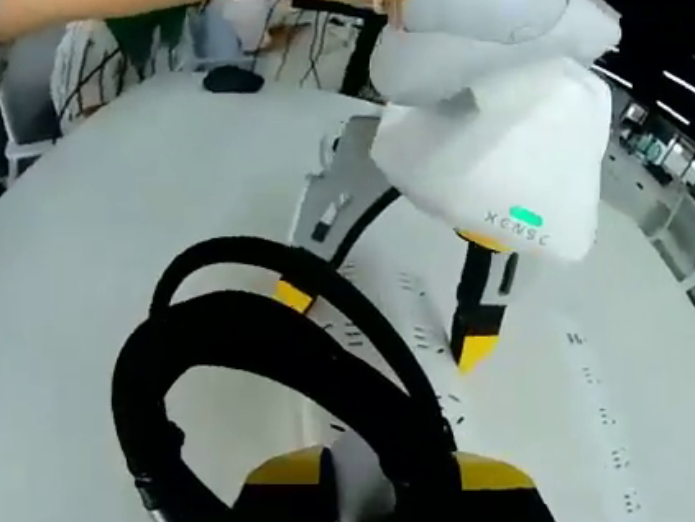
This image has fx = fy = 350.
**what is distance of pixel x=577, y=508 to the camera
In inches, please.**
5.9in

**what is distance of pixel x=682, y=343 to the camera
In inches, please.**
13.4in

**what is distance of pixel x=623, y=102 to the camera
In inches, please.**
124.8in

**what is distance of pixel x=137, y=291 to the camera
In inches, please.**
7.8in

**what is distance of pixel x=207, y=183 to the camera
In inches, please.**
11.6in

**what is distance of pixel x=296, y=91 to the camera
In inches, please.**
21.3in

